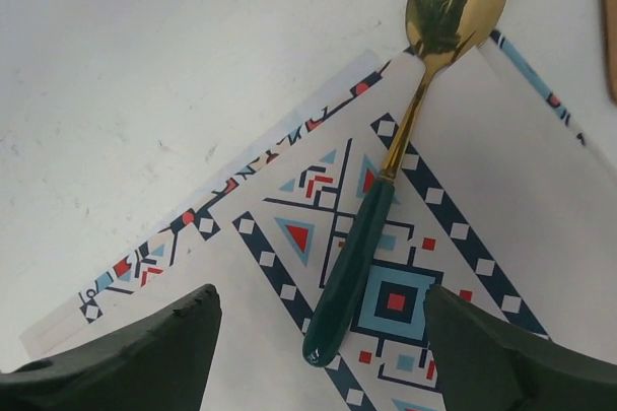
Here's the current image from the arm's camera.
Quick one: depth of the spoon at (442, 27)?

161 mm

Does the end effector have to travel left to line up with the spoon at (442, 27)? Reply YES or NO.

NO

